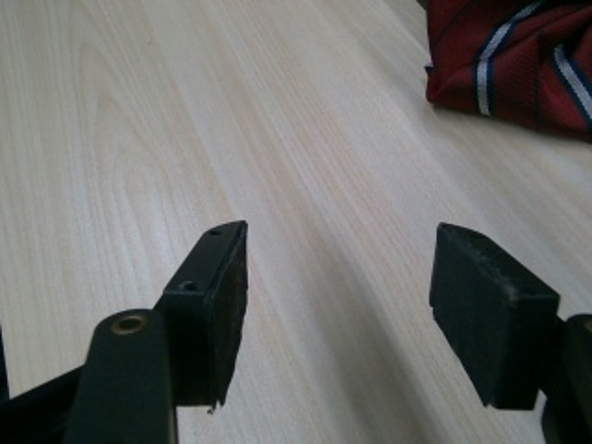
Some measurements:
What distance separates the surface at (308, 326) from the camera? 5.8 in.
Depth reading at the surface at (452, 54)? 6.1 in.
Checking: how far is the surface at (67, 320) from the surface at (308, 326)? 3.9 in.
